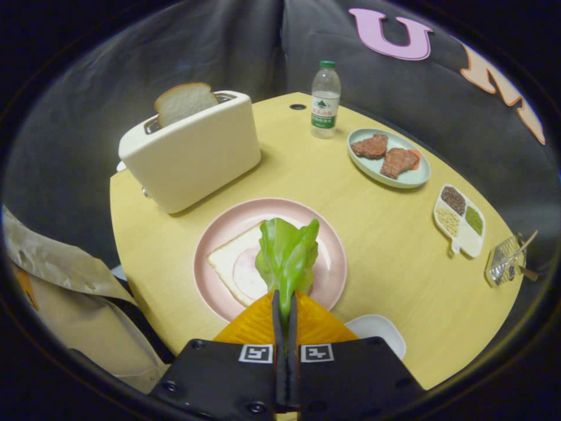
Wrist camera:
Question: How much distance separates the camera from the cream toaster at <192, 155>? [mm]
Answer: about 243 mm

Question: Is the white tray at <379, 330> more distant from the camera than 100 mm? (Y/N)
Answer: Y

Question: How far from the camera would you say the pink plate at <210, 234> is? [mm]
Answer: about 258 mm

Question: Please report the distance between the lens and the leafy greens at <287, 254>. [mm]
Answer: about 142 mm

